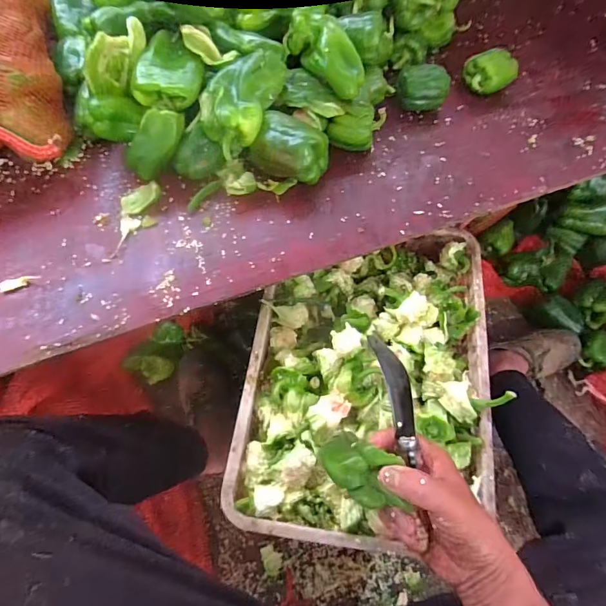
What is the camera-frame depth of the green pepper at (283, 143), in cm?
65.0
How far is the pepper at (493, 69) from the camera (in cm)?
78.0
